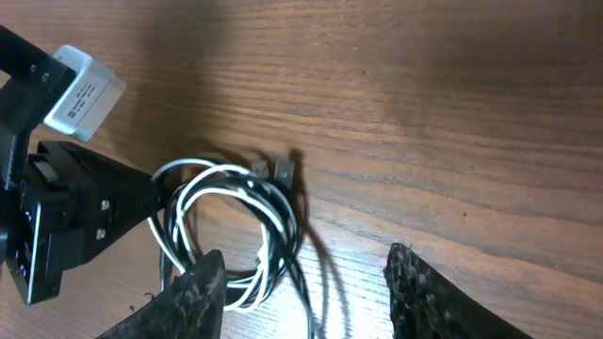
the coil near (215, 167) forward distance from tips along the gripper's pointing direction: 13.5 cm
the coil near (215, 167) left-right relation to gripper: left
